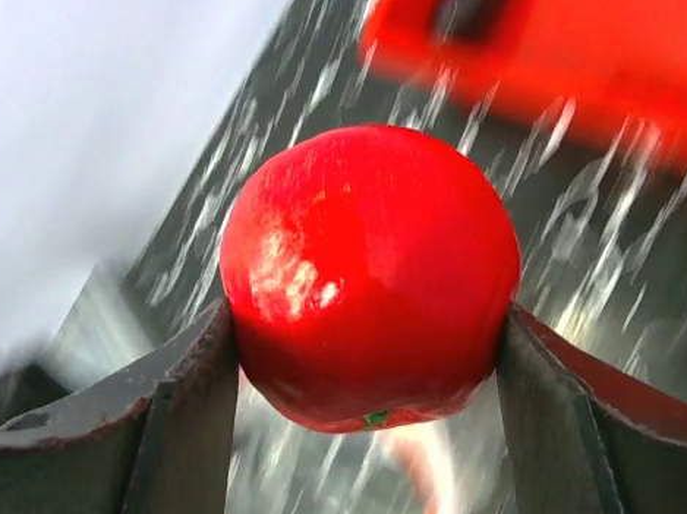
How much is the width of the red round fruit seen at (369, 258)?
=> 6.5cm
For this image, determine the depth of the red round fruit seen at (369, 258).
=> 11.3cm
